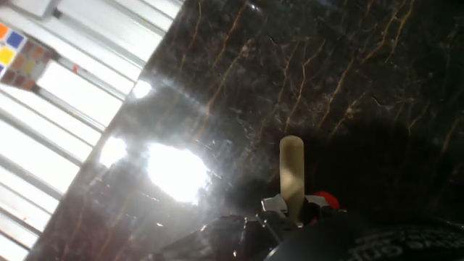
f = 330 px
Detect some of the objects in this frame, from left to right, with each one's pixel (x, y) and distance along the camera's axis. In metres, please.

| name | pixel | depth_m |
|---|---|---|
| colorful checkered box | [23, 60] | 0.357 |
| red round object | [330, 199] | 0.372 |

